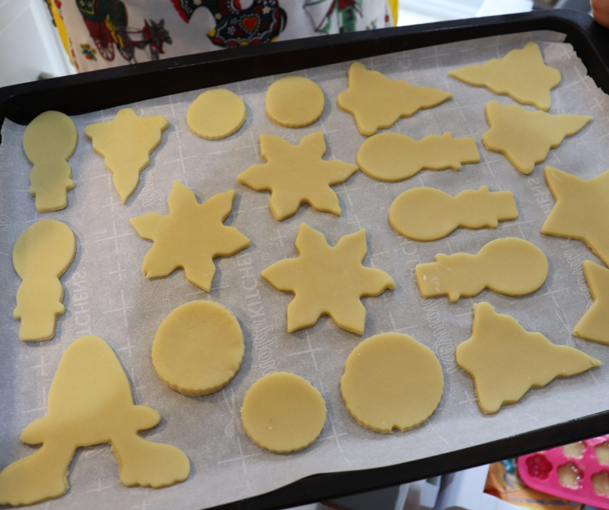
- What's the depth of the star-shaped cookie dough at (327, 280) in this frame?
A) 2525 mm B) 5504 mm C) 531 mm D) 1158 mm
- C
- The small round dough disc at (392, 383) to the cookie dough cutout at (512, 359), how far?
A) 77 mm B) 37 mm C) 18 mm
- A
- Before I do anything, I need to know how wide the small round dough disc at (392, 383) is.
A) 132 mm B) 29 mm C) 13 mm D) 61 mm
- D
- How far does the cookie dough cutout at (512, 359) extend at its longest?
A) 52 mm B) 88 mm
- B
- real length of the star-shaped cookie dough at (327, 280)?
A) 54 mm B) 86 mm
- B
- Grasp planning: width of the cookie dough cutout at (512, 359)?
A) 57 mm B) 17 mm C) 32 mm D) 10 mm
- A
